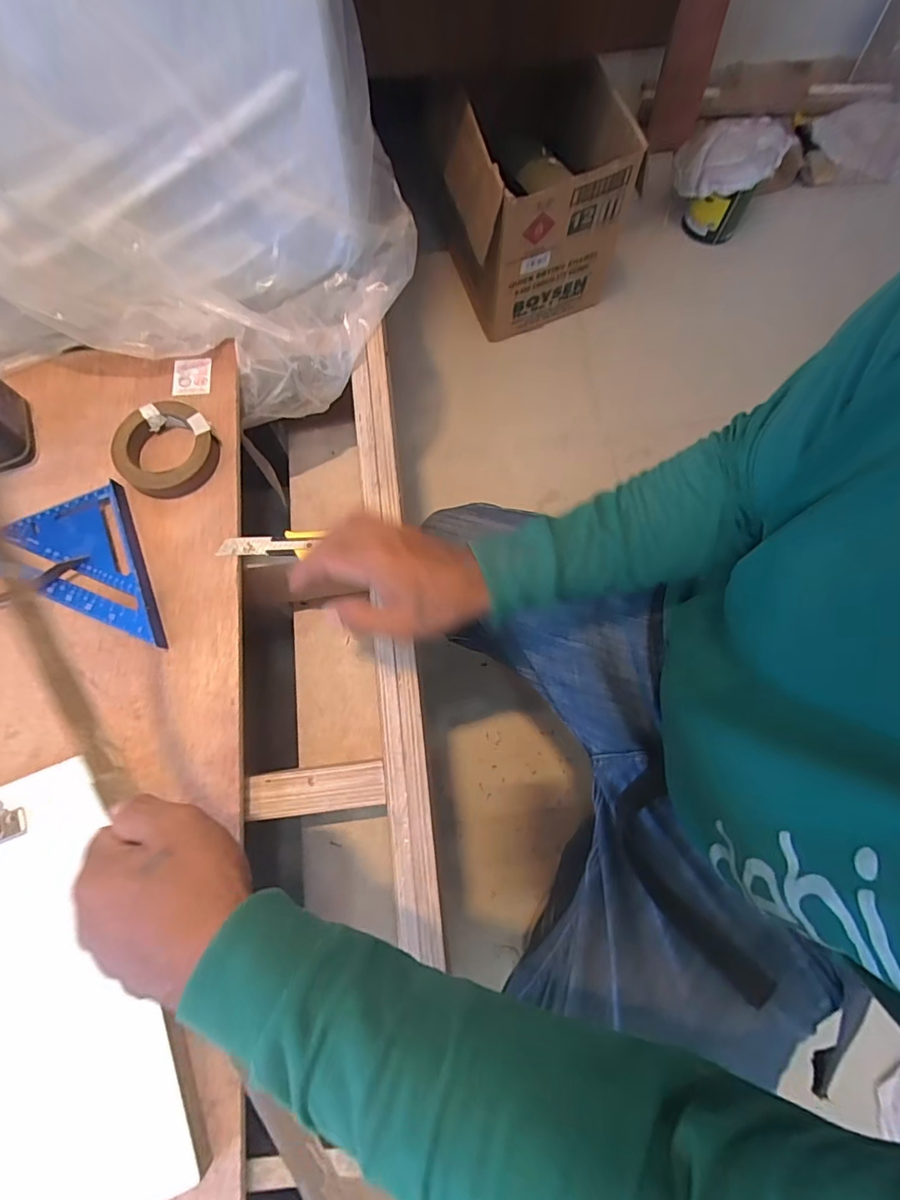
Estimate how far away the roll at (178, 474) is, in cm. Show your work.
Edges: (110, 449), (220, 449)
Real size ≈ 11.2 cm
Apparent size = 220 - 110 = 110 px
Focal length ≈ 520 px
Depth = focal length * real size / apparent size = 520 * 11.2 / 110 = 52.9 cm
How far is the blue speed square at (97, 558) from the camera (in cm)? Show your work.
Edges: (110, 480), (158, 647)
Real size ≈ 17.1 cm
Apparent size = sqrt((158 - 110)^2 + (647 - 480)^2) = 174 px
Depth = focal length * real size / apparent size = 520 * 17.1 / 174 = 51.1 cm
